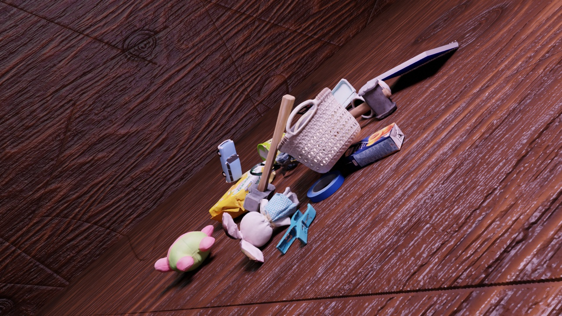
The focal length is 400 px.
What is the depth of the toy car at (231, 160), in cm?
133.0
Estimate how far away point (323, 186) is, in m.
0.91
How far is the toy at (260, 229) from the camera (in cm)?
90.9
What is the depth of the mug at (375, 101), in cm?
117.0
